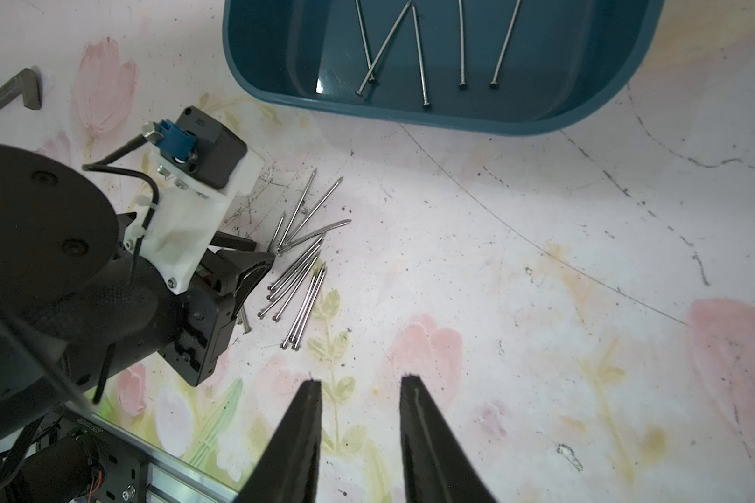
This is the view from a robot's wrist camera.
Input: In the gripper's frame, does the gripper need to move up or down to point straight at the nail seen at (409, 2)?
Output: Up.
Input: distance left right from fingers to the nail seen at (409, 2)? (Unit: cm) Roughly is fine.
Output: Right: 4 cm.
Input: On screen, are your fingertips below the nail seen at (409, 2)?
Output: Yes.
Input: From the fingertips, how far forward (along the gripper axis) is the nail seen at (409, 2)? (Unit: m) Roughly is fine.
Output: 0.21 m.
